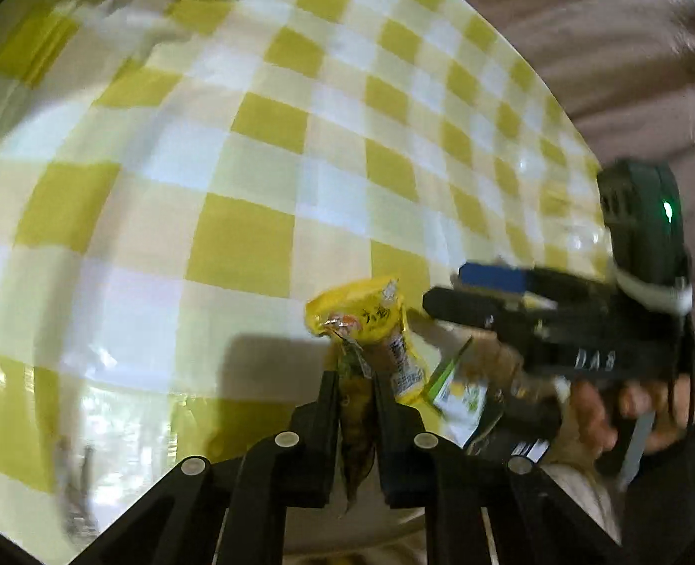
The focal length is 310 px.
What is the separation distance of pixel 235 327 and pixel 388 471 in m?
0.103

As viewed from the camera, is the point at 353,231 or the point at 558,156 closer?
the point at 353,231

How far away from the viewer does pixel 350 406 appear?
0.106 m

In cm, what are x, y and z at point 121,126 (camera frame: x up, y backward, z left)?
(10.1, -13.7, 14.3)

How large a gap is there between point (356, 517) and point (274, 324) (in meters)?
0.119

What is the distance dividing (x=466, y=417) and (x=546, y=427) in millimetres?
101

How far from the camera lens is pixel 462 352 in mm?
199

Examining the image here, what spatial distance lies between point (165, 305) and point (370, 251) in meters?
0.135

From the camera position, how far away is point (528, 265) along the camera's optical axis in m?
0.365

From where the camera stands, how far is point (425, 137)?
31.8cm

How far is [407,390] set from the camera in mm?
176

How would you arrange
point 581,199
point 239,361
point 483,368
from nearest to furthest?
point 239,361
point 483,368
point 581,199

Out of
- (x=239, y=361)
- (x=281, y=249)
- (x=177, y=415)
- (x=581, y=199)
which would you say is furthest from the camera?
(x=581, y=199)

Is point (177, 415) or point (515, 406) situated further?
point (515, 406)

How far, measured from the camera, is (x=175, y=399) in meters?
0.115

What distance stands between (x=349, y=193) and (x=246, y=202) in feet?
0.260

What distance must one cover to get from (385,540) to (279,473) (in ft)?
0.424

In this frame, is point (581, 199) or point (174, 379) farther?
point (581, 199)

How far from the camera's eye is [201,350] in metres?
0.130

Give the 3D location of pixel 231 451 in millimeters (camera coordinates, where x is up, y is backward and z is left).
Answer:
(-77, -120, 54)

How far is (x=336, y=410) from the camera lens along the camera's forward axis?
97 millimetres

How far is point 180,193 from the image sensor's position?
15.0 centimetres

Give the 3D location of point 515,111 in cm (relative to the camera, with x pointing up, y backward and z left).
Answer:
(29.4, -40.5, -27.9)
